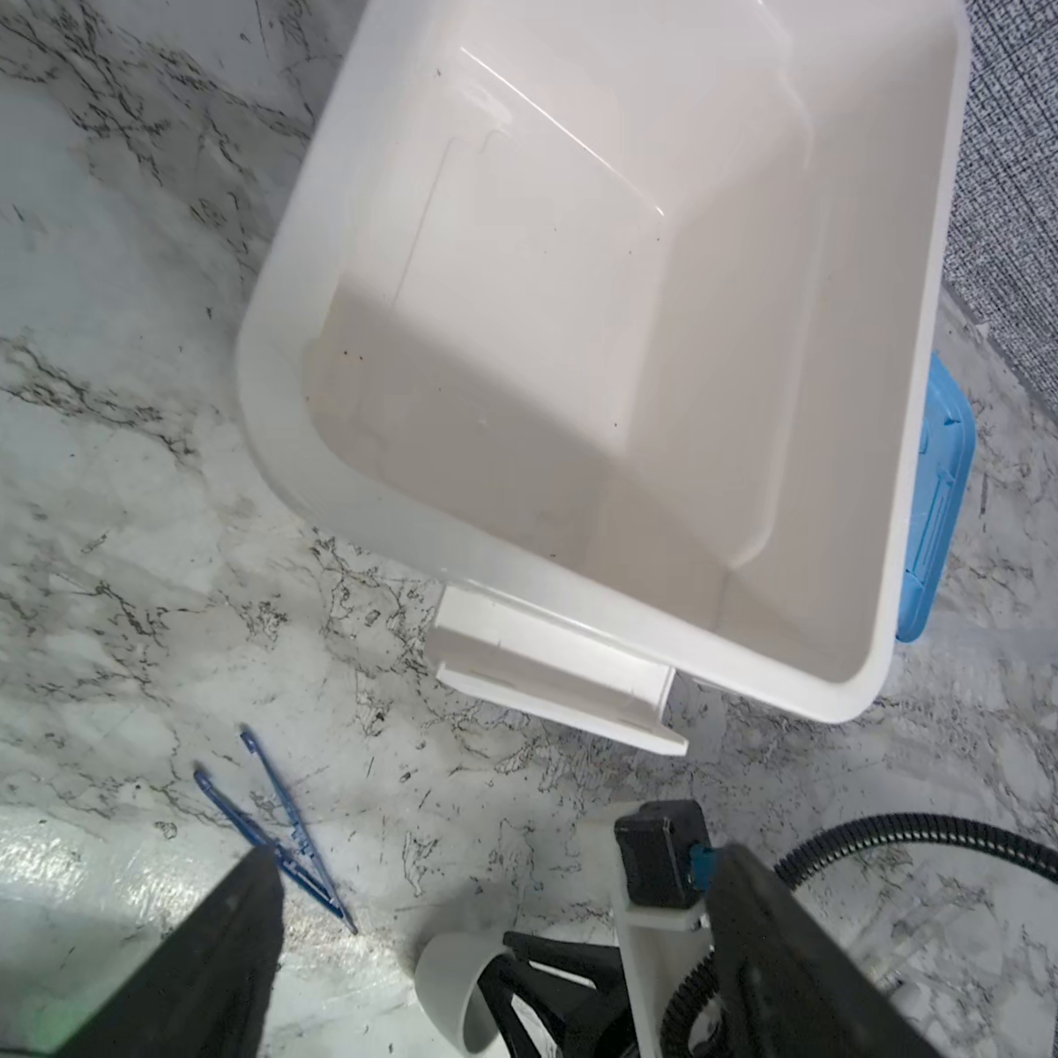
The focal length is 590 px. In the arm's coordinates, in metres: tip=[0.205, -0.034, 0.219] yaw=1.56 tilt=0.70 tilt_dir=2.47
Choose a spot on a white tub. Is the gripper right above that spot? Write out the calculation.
White tub: at (589, 328)
Going straight down, the gripper lands at: (280, 687)
Offset right in the picture ≈ 0.184 m
Offset up in the picture ≈ 0.198 m
Picture right, in the arm's axes = (cos(yaw), sin(yaw)) = (cos(1.56), sin(1.56)) = (0.011, 1.000)
Picture up, in the arm's axes = (-sin(yaw), cos(yaw)) = (-1.000, 0.011)
Move = offset right * picture right + offset up * picture up = 0.184 * (0.011, 1.000) + 0.198 * (-1.000, 0.011) = (-0.196, 0.186) m
Target = tip + move = (0.205, -0.034) + (-0.196, 0.186) = (0.009, 0.152) m
Distance to move = sqrt((-0.196)^2 + 0.186^2) = 0.270 m
Lined up (within 0.02 m)? 0.270 >= 0.02, so no
